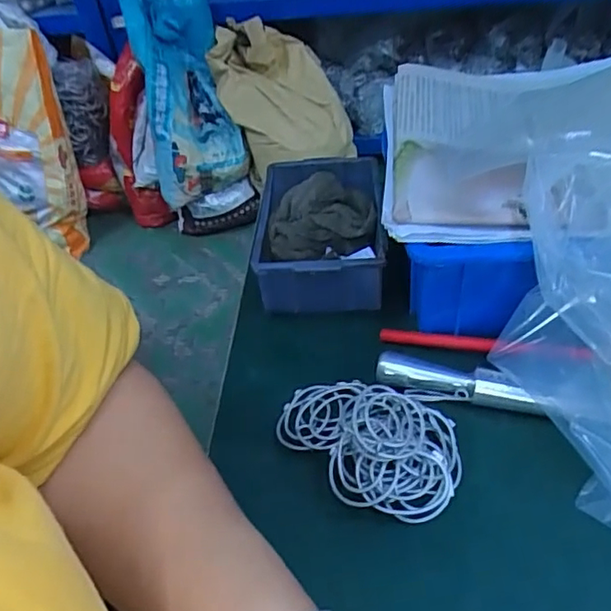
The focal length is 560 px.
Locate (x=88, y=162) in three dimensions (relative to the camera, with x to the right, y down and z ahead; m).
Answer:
(-0.751, -0.495, 1.938)

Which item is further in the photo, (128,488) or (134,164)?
(134,164)

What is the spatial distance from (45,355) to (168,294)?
1464 millimetres

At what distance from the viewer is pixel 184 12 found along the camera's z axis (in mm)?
1846

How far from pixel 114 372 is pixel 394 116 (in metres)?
0.28

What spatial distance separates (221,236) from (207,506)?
1.57 m

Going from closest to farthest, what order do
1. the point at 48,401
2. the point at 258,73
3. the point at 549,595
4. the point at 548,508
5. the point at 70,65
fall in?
the point at 48,401
the point at 549,595
the point at 548,508
the point at 258,73
the point at 70,65

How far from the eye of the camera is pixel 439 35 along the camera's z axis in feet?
5.48

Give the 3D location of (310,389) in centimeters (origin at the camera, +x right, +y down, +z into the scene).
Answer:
(0.3, 5.4, 36.0)

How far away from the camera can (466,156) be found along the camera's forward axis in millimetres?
373

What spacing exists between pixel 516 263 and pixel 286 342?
0.17m

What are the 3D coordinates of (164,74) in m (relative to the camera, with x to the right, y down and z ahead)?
(-0.436, -0.712, 1.726)

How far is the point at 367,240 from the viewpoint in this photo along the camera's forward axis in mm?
427

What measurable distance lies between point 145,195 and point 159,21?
0.65 metres

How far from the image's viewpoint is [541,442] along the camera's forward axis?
1.089 feet

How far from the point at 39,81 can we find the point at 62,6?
0.66 m

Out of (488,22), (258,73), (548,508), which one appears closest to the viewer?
(548,508)

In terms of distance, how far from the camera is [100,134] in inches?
77.68

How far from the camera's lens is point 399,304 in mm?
402

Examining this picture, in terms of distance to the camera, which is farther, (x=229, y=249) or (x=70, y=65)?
(x=70, y=65)

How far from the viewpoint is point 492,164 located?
1.128 ft

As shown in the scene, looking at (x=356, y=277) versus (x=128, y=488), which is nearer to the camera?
(x=128, y=488)

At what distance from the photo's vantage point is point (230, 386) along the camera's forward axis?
388 millimetres
